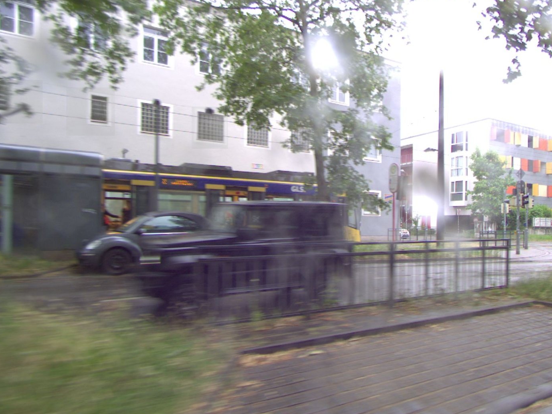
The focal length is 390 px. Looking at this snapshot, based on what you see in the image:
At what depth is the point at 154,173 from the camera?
12.1 meters

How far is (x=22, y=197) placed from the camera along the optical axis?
1062 centimetres

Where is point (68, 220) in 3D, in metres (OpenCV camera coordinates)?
(-5.49, 0.36, 11.09)

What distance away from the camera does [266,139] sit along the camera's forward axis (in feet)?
81.4

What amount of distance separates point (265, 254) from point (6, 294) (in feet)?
24.3

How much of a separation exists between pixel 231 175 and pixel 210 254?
10.2 meters

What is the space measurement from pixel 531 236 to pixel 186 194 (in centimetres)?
3247

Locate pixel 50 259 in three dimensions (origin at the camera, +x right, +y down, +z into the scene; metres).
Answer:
(-5.74, 1.31, 10.67)

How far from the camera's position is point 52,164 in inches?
433

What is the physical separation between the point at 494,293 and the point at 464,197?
41274 millimetres

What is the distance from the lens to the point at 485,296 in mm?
6206

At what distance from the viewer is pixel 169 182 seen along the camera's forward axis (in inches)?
566

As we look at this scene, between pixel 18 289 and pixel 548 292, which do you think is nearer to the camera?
pixel 548 292

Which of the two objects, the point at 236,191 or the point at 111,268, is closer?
the point at 111,268

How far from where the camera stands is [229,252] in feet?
18.1

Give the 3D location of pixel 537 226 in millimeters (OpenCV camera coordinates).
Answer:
(26650, 1920, 37565)

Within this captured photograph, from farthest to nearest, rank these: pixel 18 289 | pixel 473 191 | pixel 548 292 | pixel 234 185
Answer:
pixel 473 191, pixel 234 185, pixel 18 289, pixel 548 292

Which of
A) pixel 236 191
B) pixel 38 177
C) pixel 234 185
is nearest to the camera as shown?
pixel 38 177

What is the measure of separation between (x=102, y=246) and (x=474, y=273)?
317 inches

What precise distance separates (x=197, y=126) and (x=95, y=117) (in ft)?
16.5

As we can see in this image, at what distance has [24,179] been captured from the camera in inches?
497

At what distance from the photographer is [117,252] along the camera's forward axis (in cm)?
975
